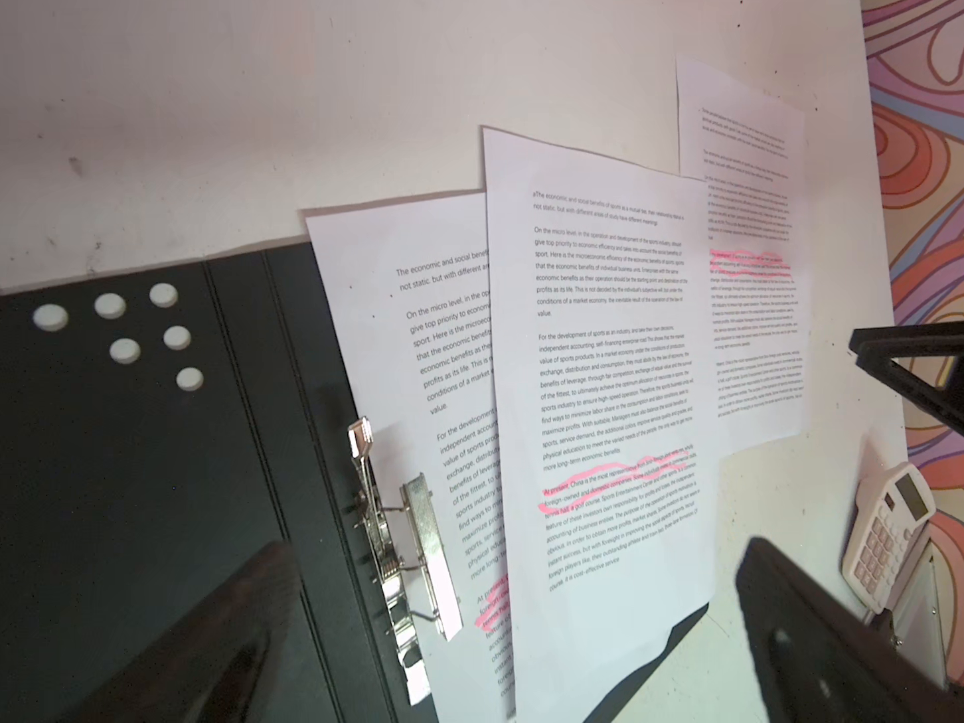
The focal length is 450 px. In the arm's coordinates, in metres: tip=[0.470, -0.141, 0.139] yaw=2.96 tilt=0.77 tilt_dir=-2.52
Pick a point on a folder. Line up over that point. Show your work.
Folder: pixel (76, 478)
Going straight down, the gripper lands at: (356, 466)
Gap right in the image ≈ -0.086 m
Gap up in the image ≈ 0.005 m (measured parallel to the ground, though from here the point appears below the landing spot)
Image right, in the arm's axes = (cos(yaw), sin(yaw)) = (cos(2.96), sin(2.96)) = (-0.984, 0.181)
Image up, in the arm's axes = (-sin(yaw), cos(yaw)) = (-0.181, -0.984)
Move = gap right * image right + gap up * image up = -0.086 * (-0.984, 0.181) + 0.005 * (-0.181, -0.984) = (0.084, -0.020) m
New position = tip + move = (0.470, -0.141) + (0.084, -0.020) = (0.554, -0.161) m
Distance to move = sqrt(0.084^2 + (-0.020)^2) = 0.086 m
Lined up already (within 0.02 m)? 0.086 >= 0.02, so no
